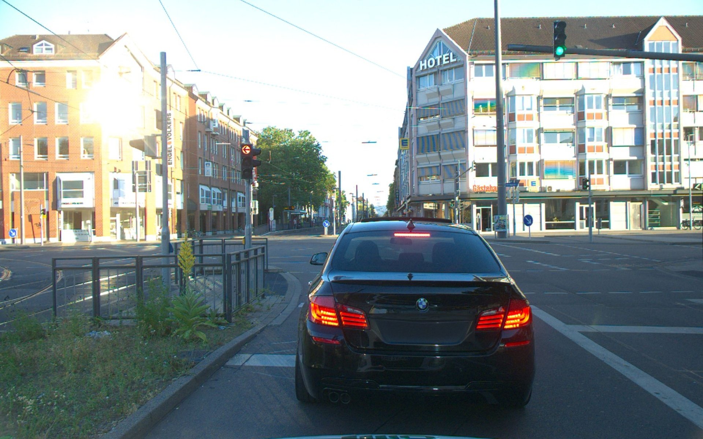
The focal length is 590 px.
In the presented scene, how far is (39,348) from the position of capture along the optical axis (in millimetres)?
6842

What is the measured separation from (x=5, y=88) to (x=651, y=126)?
6273 cm

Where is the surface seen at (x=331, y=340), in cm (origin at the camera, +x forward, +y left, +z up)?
(367, 16, -74)

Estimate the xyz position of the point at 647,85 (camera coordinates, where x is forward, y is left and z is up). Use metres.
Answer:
(57.29, -28.09, 12.06)

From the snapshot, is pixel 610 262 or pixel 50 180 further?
pixel 50 180

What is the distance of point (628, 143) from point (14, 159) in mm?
59843

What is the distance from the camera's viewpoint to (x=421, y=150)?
6155cm

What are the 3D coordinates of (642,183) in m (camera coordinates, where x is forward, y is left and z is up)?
(57.84, -27.84, 3.03)

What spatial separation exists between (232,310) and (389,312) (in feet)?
15.9

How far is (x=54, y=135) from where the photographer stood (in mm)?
57209

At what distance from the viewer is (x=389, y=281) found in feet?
13.1

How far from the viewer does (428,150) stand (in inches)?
2391

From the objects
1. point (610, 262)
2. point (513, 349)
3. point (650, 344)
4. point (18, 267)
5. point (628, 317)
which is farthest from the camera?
point (18, 267)

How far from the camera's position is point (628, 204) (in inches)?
2275

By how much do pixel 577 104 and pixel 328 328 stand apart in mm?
59149

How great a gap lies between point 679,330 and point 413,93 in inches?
2195

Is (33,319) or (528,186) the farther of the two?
(528,186)

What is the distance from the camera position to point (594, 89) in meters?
57.2

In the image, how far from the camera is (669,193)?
57.2m

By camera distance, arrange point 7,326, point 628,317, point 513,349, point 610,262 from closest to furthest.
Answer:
point 513,349 → point 7,326 → point 628,317 → point 610,262

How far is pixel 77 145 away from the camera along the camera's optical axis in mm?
57334

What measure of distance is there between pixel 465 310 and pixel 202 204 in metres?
75.6

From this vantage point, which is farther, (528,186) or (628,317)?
(528,186)
